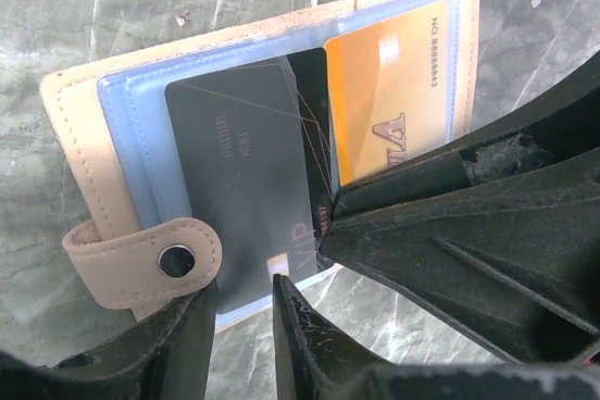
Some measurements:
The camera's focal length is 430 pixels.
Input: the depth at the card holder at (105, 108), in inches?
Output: That's 4.4 in.
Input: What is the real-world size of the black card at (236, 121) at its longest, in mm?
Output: Looks like 68 mm.
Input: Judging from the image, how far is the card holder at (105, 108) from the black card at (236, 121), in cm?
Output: That's roughly 3.7 cm.
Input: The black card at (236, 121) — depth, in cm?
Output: Its depth is about 12.9 cm.
